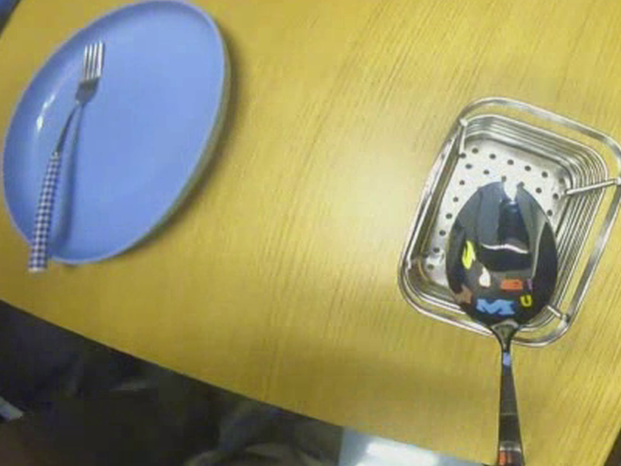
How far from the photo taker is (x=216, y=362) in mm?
345

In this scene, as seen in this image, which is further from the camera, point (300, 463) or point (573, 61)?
point (300, 463)

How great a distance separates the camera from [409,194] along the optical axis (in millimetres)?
311

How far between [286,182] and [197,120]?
0.278 feet

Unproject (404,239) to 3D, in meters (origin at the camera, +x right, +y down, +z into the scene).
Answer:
(0.057, 0.005, 0.311)

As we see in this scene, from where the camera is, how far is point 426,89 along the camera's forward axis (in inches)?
12.17

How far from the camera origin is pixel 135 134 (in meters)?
0.361

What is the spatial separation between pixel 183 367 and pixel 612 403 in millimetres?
300

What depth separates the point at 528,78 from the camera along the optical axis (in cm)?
29.0

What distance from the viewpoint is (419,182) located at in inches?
12.17

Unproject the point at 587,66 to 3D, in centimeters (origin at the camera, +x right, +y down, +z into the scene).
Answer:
(15.8, -13.3, 27.7)

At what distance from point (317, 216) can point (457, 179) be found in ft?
0.297

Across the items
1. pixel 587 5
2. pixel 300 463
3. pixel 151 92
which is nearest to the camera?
pixel 587 5

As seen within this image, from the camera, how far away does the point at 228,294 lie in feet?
1.131

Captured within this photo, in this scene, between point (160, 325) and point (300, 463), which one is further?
point (300, 463)

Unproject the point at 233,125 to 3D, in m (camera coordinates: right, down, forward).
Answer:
(-0.058, -0.086, 0.348)

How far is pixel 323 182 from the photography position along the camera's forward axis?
0.328m

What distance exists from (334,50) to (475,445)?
0.318 meters

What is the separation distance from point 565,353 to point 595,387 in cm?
3.5

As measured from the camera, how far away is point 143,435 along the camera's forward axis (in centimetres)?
51.6

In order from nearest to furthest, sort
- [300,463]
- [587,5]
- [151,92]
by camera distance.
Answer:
[587,5], [151,92], [300,463]

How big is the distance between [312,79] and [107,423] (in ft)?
1.383

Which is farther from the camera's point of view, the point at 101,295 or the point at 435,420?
the point at 101,295
